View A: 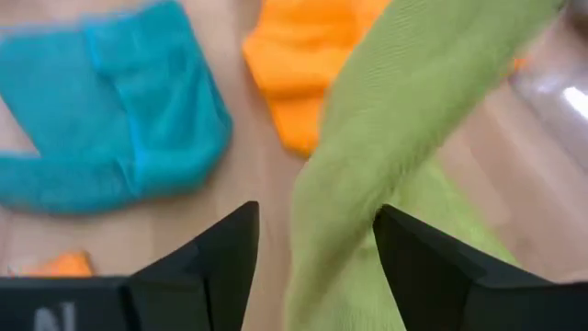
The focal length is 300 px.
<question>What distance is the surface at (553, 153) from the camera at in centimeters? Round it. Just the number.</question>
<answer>28</answer>
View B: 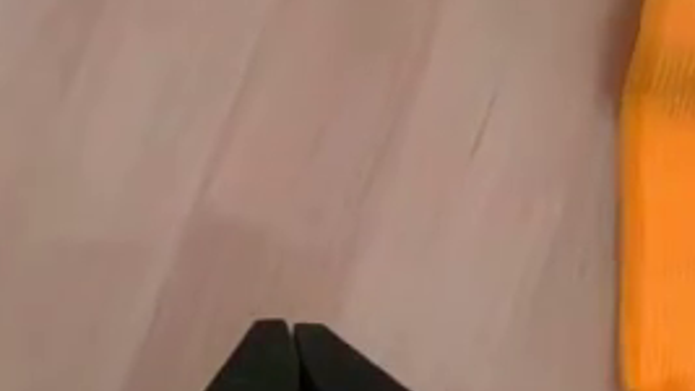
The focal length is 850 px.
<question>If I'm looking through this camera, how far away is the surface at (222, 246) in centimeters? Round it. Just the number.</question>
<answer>23</answer>
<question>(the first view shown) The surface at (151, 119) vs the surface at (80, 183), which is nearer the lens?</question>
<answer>surface at (80, 183)</answer>
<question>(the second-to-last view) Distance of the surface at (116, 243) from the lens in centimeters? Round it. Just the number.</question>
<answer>21</answer>
